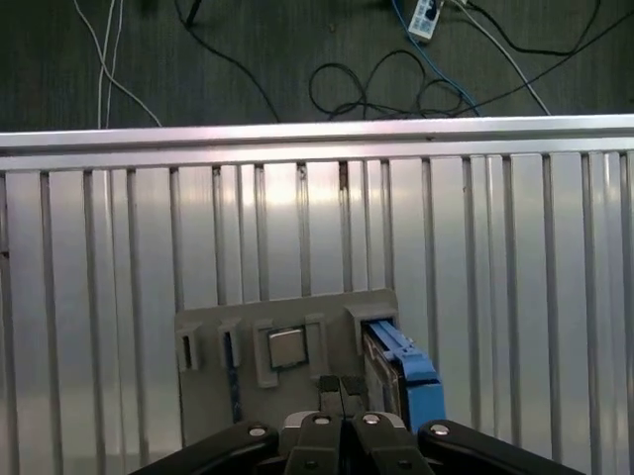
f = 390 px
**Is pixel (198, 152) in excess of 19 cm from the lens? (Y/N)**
Y.

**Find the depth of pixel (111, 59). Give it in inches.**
47.0 in.

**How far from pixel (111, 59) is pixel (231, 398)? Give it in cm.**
122.6 cm.

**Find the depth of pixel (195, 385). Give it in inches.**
14.2 in.

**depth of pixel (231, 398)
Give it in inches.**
13.7 in.

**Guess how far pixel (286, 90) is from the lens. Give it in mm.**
1210 mm.

